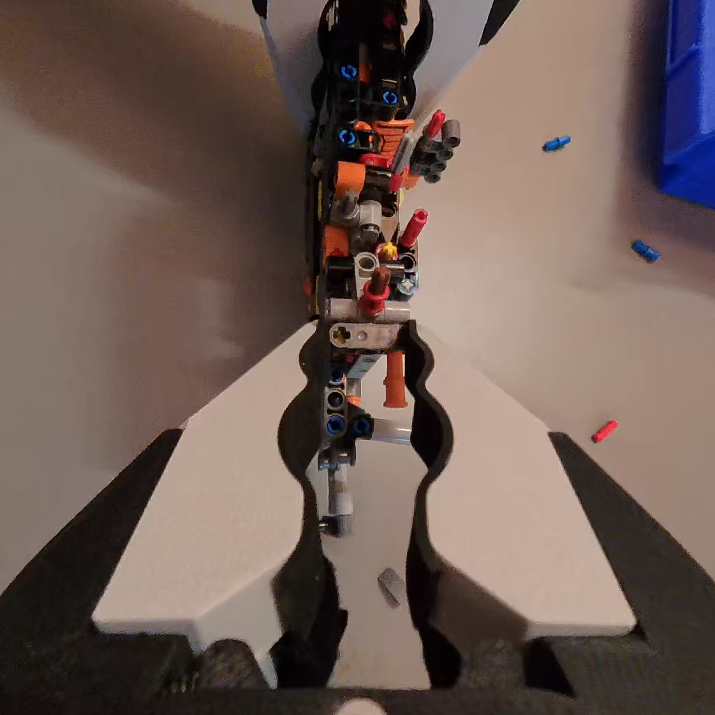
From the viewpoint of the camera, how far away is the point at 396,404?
0.153 meters

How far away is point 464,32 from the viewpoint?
18.5 centimetres

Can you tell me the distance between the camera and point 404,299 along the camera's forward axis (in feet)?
0.532

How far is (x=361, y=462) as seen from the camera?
0.241 metres

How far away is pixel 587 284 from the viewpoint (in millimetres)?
291

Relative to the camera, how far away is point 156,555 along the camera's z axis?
0.070 m

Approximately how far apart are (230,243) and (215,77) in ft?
0.315

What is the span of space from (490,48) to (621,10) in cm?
11.1

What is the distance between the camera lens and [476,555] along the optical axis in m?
0.070

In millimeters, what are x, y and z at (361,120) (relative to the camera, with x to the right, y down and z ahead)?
(2, -83, 185)

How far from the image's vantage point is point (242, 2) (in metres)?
0.296

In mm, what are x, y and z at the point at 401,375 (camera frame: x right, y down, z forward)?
(14, 6, 153)

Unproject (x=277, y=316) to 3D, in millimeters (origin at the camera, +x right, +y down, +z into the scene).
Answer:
(-38, -19, 252)

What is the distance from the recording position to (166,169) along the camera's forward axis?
0.856 ft
